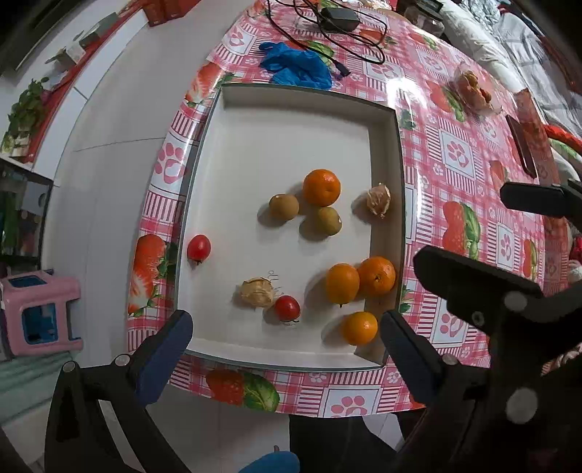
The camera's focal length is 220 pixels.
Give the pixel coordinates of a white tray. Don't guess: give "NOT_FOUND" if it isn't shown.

(291, 138)

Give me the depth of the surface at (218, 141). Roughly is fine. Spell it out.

two hundred twenty-five millimetres

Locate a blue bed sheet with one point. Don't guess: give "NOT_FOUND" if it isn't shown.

NOT_FOUND

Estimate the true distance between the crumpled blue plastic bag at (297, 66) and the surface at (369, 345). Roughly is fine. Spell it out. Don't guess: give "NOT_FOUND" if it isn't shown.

three hundred fifty-five millimetres

